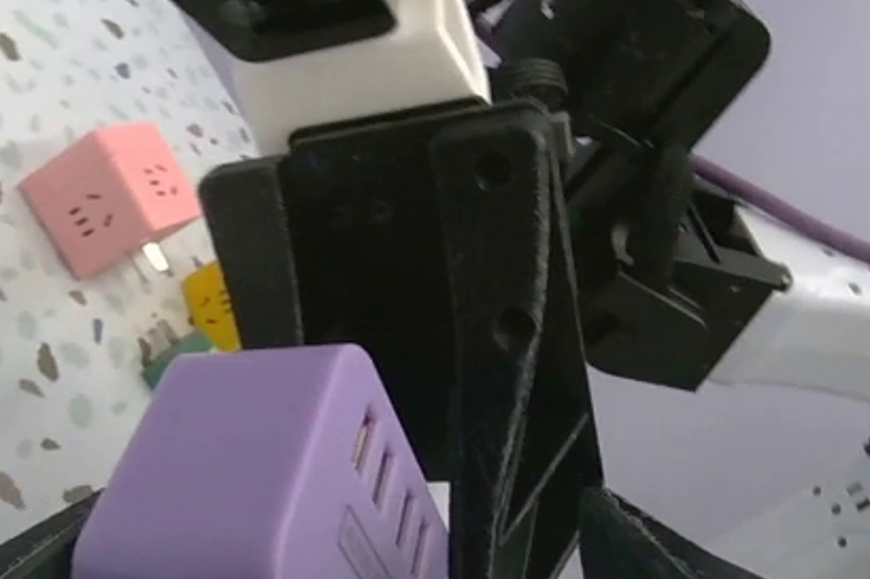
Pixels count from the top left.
> Compared with panning left, does panning the camera right carry more or less chance of the purple power strip blocking the middle of the view?
less
> If the block seen at (118,190) is towed to the left on screen, is it being pulled toward the purple power strip?
no
> Suppose someone stood far beyond both objects, looking straight back toward the camera. Which would be nearer to them, the purple power strip or the block seen at (118,190)?
the block
> With scissors working down from the picture's top, which of the block seen at (118,190) or the purple power strip do they reach first?
the block
> Towing the block seen at (118,190) and the purple power strip away from the lens together, is the block seen at (118,190) the trailing one?
no
